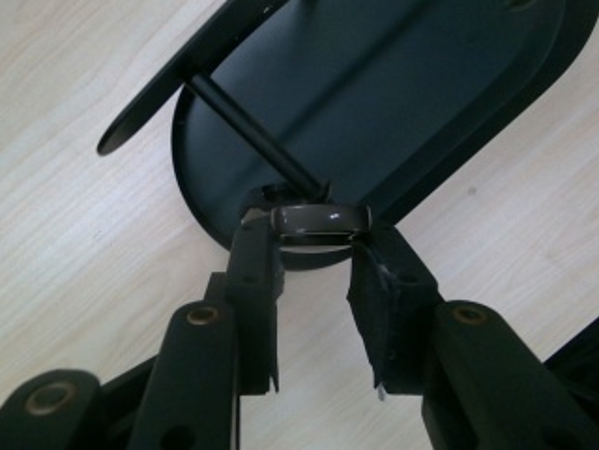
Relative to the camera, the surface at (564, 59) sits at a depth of 11 in.
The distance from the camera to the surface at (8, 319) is 10 in.
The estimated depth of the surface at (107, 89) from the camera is 10 in.
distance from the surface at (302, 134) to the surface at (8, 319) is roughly 9 in
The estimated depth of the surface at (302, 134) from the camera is 11 in.
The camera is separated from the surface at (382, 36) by 10 in.
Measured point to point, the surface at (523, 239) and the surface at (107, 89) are 12 in apart.
